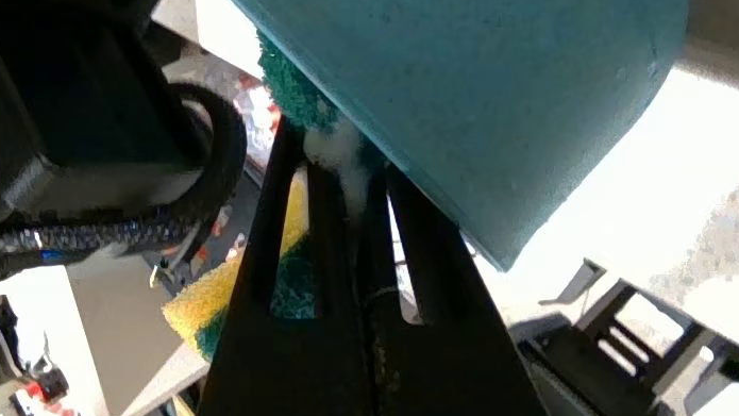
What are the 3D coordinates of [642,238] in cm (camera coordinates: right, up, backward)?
(10.3, -1.1, -28.0)

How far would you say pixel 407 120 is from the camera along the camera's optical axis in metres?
0.115

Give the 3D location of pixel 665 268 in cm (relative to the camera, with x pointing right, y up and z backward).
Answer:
(11.1, -2.2, -28.0)

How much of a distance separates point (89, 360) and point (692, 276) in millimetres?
1502

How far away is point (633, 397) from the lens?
0.837 m

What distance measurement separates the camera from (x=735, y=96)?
22.9 cm

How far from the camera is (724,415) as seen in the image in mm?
1070

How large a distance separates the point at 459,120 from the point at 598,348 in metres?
0.831

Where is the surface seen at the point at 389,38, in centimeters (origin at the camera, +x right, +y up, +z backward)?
(0.3, 2.8, -11.1)

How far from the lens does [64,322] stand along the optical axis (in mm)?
1520

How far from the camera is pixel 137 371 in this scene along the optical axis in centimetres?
165.2

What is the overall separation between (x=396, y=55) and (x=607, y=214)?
19.6 cm

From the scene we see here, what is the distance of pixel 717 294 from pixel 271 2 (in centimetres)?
22.7

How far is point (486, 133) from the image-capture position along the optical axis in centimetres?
11.7

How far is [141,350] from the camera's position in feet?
5.411

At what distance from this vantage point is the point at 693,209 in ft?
0.849
